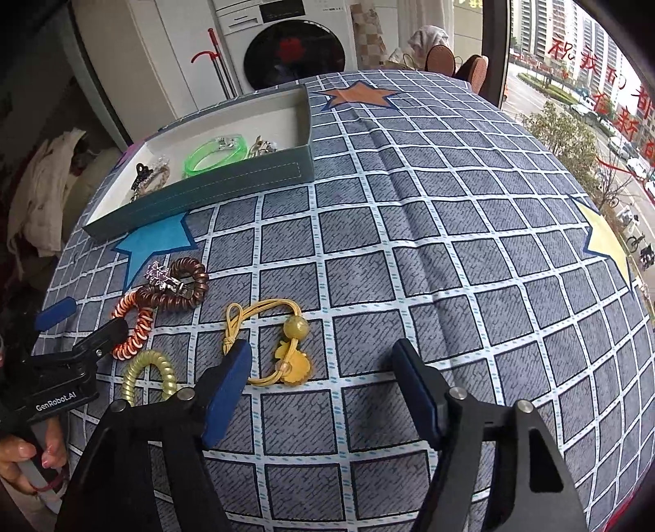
[request] how about point (469, 330), is it farther than 4 inches from the camera
(Y/N)
[reply] Y
[request] Depth-wise, which is further back, point (348, 453) or point (395, 205)?
[reply] point (395, 205)
[request] how far point (272, 321) from point (500, 249)
Report lengths in inches. Roughly is fine. Number only.
[reply] 6
[request] What is the depth value of point (272, 321), in inches? Roughly is fine. Number only.
[reply] 6
[request] From the camera, how far is point (500, 249), in inches? Roughly is fine. Number only.
[reply] 6
[request] Estimate the distance between the camera and point (175, 186). Report lengths in inches. Roughly is fine. Number only.
[reply] 7
[request] How far is point (382, 400) from where the picture was taken, in inches? Roughly is fine. Number only.
[reply] 4
